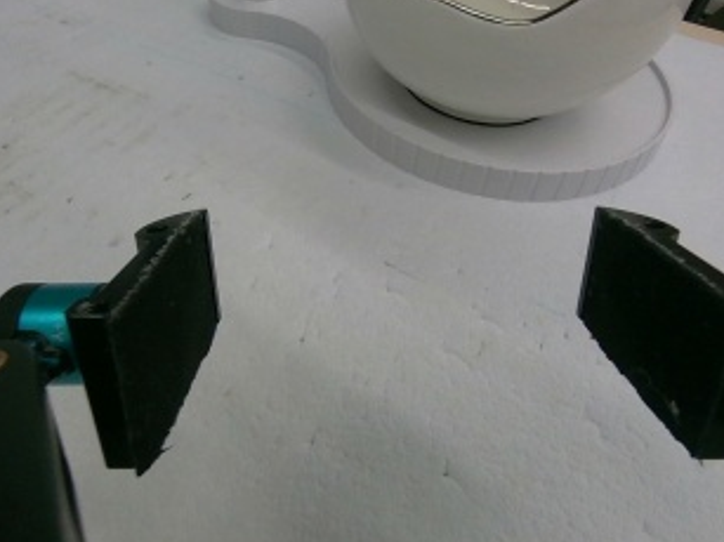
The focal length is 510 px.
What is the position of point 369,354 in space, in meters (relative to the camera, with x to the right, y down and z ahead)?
(0.002, 0.026, 0.160)

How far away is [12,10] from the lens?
289 mm

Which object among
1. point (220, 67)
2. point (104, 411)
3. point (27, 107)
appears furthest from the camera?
point (220, 67)

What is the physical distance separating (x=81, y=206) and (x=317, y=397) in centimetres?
12.0

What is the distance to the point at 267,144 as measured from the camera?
0.22 meters

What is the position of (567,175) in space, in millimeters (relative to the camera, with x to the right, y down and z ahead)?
(83, -39, 207)

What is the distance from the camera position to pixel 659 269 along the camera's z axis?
86 millimetres

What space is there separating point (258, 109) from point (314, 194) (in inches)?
2.54

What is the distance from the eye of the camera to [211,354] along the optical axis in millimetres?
157

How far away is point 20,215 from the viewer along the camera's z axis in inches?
7.43

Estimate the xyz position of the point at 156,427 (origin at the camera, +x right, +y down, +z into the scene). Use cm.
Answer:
(-3.3, 2.5, 8.3)

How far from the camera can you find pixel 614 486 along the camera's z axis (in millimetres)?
138

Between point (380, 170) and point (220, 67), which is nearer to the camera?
point (380, 170)

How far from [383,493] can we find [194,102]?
19.3 centimetres

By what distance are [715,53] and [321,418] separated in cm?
32.9

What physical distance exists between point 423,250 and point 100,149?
0.469 ft

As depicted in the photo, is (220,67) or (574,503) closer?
(574,503)

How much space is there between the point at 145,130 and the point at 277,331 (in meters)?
0.12

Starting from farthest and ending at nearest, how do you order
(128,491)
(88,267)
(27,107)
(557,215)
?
(27,107) > (557,215) > (88,267) > (128,491)

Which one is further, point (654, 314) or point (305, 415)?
point (305, 415)

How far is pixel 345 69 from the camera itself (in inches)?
9.43

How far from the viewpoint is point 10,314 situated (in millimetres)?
79

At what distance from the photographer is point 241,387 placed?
0.15m
